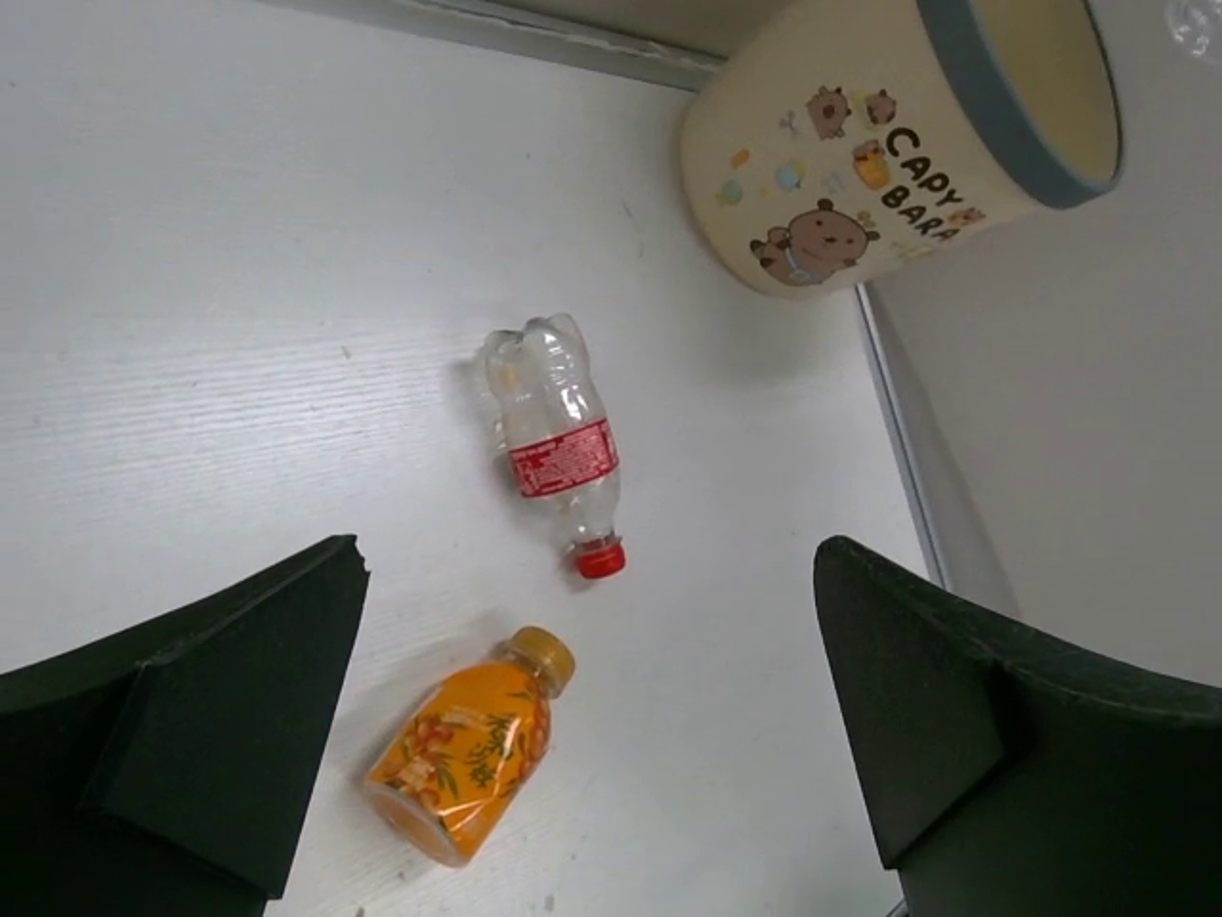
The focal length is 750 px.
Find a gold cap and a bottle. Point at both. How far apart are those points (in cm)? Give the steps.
Gold cap: at (537, 644), depth ≈ 40.2 cm
Bottle: at (455, 765), depth ≈ 34.8 cm
Offset across the image ≈ 5.5 cm
Depth offset = 40.2 − 34.8 = 5.4 cm
Distance = √(offset across the image² + depth offset²) = √(5.5² + 5.4²) = 7.7 cm
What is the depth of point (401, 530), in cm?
40.7
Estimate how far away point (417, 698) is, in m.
0.394
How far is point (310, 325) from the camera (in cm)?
40.0
